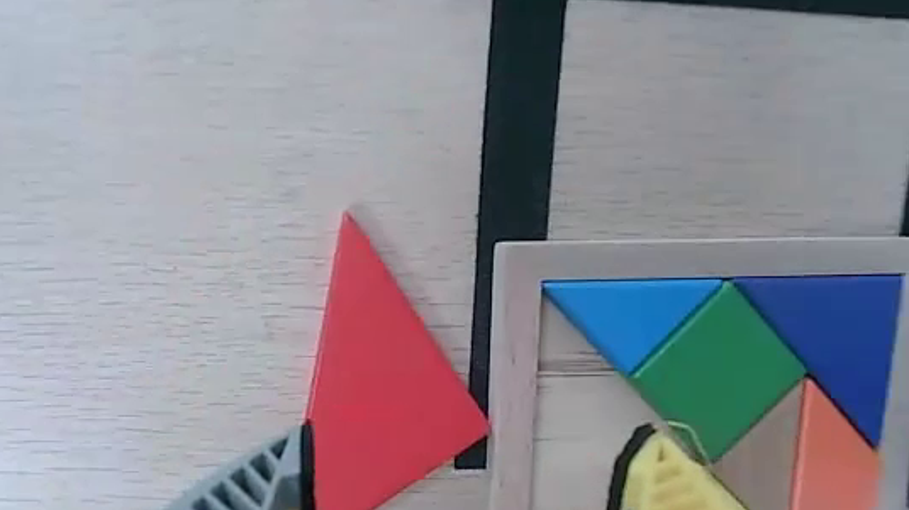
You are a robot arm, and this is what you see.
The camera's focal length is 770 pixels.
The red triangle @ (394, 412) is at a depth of 0.204 meters.
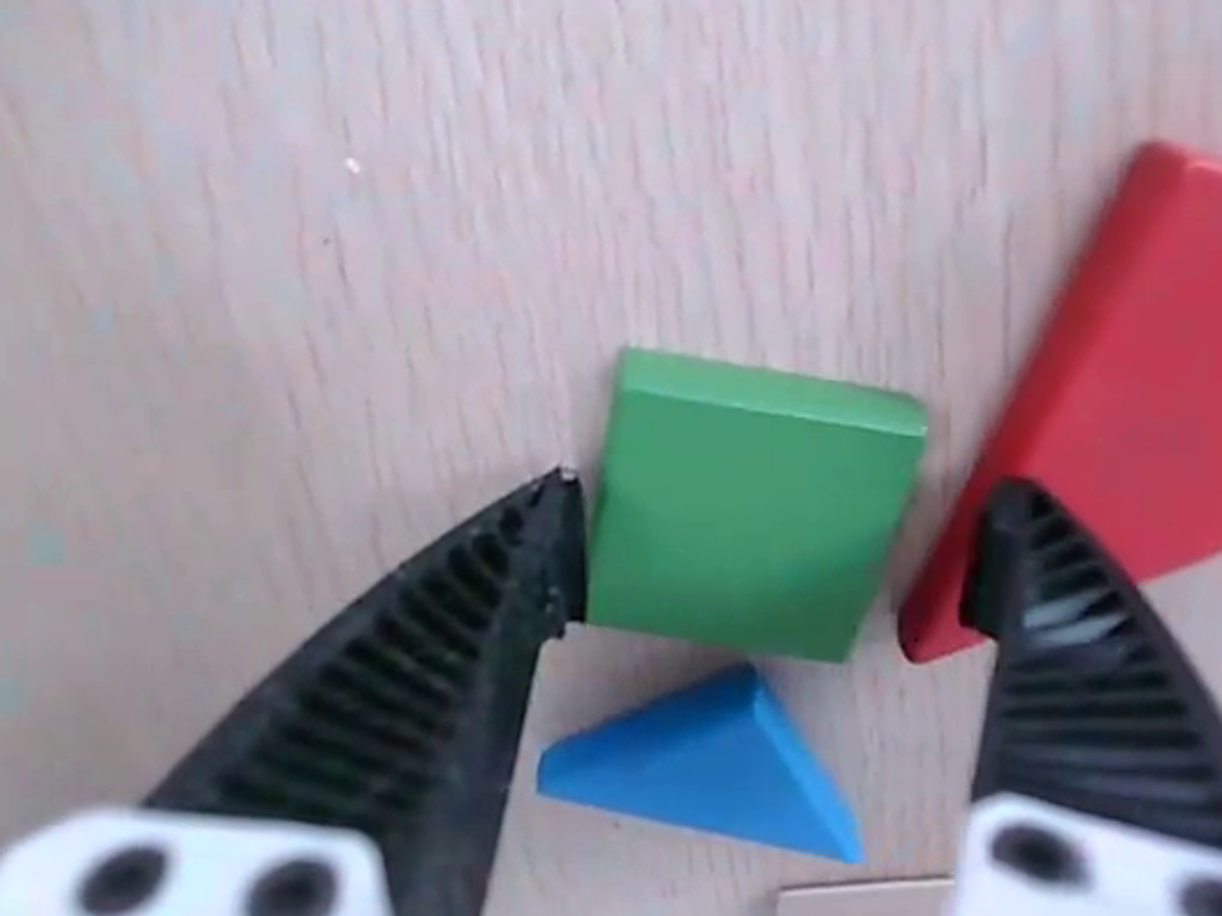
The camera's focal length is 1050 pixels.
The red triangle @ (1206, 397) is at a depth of 0.118 meters.
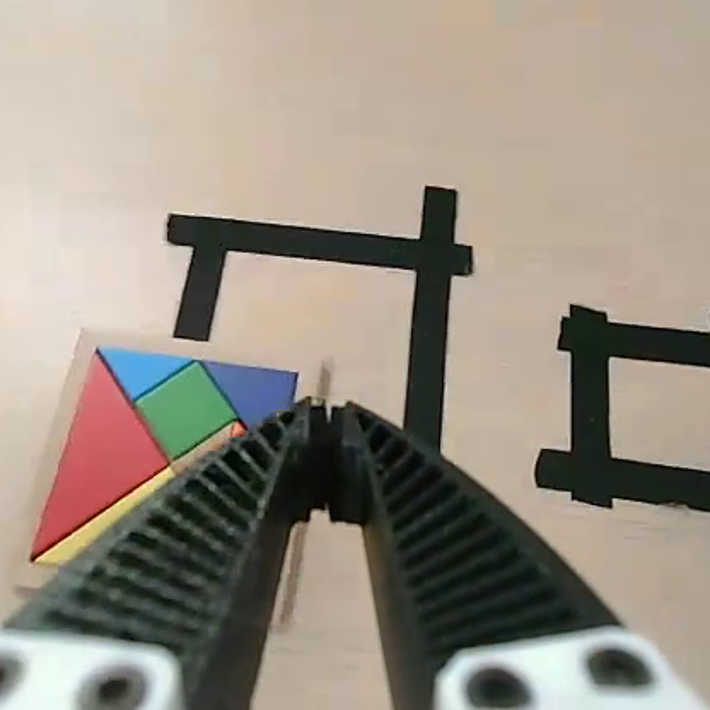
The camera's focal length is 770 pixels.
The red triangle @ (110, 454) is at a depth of 0.361 meters.
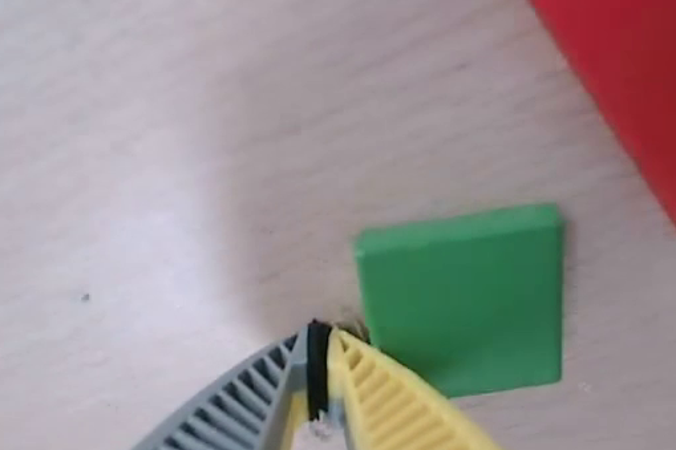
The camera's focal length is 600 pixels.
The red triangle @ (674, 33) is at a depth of 0.096 meters.
